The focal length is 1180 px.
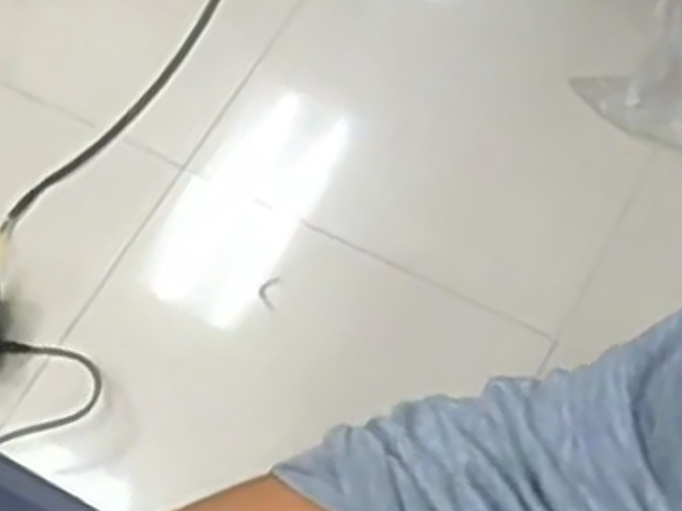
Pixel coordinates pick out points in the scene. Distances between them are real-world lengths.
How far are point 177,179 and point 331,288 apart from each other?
0.287m

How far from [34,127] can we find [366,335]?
0.653 meters

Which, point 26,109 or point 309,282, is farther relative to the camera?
point 26,109

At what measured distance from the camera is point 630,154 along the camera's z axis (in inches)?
64.19

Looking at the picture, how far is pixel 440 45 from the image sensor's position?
5.656 ft

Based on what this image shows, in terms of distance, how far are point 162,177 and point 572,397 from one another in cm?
144.4

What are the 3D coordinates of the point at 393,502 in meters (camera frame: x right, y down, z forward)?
(0.014, 0.064, 0.312)

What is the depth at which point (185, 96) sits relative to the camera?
1.744 meters

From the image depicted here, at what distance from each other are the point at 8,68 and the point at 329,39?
50.5cm

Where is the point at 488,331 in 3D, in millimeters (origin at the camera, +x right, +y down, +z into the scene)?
(200, 102, 1595)

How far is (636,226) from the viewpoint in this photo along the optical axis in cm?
160.8

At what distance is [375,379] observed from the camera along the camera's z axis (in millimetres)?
1632

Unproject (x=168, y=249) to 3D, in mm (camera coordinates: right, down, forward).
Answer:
(-239, -10, 1706)

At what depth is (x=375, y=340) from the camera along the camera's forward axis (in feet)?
5.307

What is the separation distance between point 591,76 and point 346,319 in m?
0.503

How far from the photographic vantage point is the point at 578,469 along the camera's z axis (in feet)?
1.002

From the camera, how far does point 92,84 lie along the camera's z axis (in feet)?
6.235

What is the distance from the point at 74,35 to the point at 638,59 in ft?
2.996

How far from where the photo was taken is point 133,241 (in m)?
1.703

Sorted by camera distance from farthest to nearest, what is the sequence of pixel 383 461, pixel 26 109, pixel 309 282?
pixel 26 109, pixel 309 282, pixel 383 461

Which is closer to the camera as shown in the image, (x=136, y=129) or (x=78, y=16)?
(x=136, y=129)

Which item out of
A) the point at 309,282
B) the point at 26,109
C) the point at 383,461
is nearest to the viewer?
the point at 383,461
